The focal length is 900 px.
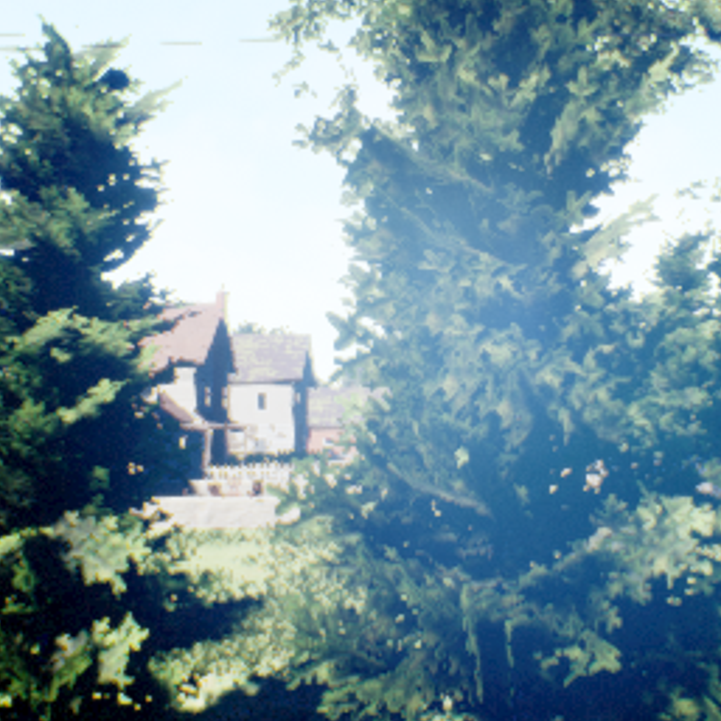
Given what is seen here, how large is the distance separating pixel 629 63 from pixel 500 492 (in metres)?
18.3

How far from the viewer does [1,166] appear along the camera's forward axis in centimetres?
1071

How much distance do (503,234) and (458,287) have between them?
149 centimetres

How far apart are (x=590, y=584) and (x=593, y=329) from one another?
2571mm

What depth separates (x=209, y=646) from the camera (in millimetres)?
16229

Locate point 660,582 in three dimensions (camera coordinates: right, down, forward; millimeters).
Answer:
(3196, 2287, 9535)

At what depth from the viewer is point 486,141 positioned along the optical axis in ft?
31.5

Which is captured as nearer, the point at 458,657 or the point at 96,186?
the point at 458,657

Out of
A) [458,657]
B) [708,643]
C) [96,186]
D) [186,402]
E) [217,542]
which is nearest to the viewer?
[458,657]

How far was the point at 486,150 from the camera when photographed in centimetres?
974

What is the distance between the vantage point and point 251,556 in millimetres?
22160

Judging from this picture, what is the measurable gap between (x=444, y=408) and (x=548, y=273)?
1.97 meters

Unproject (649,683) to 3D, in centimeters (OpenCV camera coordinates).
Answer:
(306, 331, 958)

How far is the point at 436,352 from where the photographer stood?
10205 millimetres

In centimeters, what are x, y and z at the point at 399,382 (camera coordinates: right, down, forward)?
(48, 20, 1015)

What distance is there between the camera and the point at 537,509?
1098 cm

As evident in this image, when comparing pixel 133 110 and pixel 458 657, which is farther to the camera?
pixel 133 110

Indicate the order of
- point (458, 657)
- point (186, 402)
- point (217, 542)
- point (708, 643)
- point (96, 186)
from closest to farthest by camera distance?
point (458, 657) → point (708, 643) → point (96, 186) → point (217, 542) → point (186, 402)

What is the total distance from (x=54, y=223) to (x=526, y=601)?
6714 millimetres

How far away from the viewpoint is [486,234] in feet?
31.9

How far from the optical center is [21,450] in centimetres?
1017

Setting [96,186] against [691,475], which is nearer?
[691,475]

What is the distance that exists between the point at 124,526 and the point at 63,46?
19.8 feet
